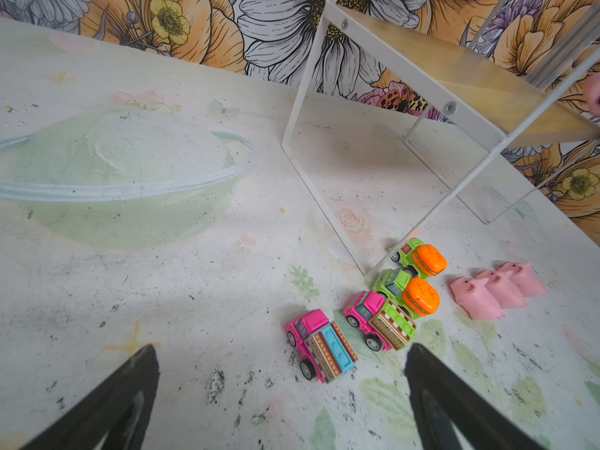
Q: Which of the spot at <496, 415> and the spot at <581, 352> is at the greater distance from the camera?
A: the spot at <581, 352>
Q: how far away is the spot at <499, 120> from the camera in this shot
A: approx. 0.169 m
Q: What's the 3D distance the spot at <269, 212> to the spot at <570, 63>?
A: approx. 0.806 m
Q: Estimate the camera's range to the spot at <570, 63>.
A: approx. 0.610 m
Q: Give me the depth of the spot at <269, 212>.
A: approx. 0.275 m
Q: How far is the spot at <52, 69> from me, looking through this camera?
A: approx. 0.284 m
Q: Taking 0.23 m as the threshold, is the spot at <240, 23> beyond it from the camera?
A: yes
